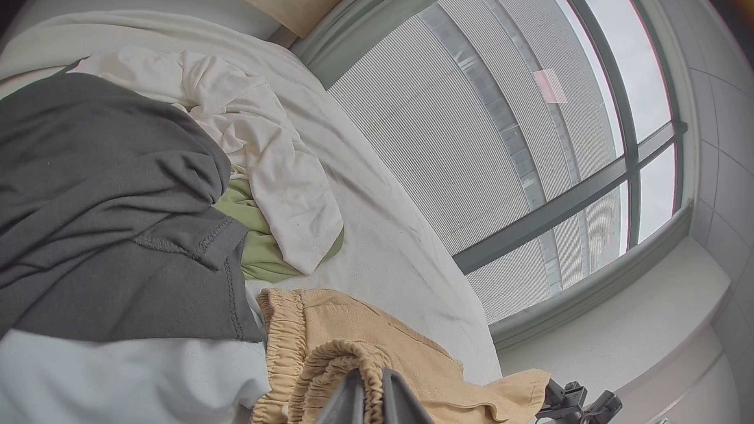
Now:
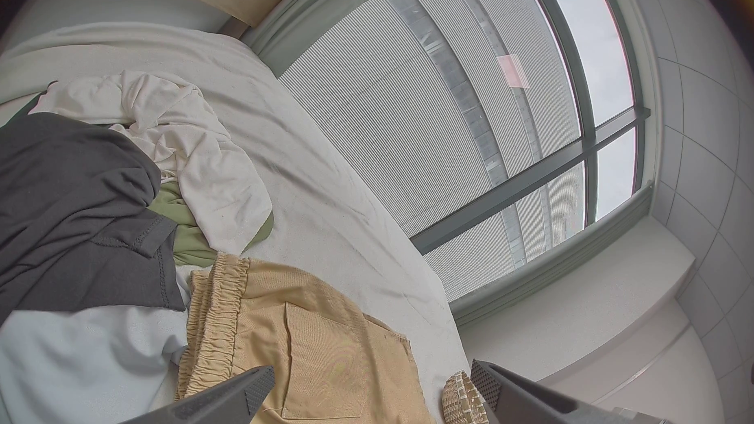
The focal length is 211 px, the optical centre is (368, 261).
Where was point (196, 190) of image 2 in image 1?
[269, 191]
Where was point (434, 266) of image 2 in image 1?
[474, 286]
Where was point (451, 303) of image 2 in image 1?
[490, 326]
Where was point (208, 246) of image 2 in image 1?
[281, 259]
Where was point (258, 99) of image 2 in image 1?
[314, 107]
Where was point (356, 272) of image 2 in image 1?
[417, 293]
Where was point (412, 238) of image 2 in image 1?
[454, 257]
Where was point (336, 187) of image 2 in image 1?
[390, 202]
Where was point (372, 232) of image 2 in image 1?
[425, 250]
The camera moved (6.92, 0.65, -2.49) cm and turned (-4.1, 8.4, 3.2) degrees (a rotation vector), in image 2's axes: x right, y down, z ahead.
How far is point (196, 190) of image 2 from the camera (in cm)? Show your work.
Same point in image 1: (269, 191)
Lens distortion: too large to triangulate
Depth by eye ≈ 18.9 cm
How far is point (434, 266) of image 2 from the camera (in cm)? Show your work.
Same point in image 1: (474, 286)
Lens distortion: too large to triangulate
Depth by eye ≈ 159.7 cm
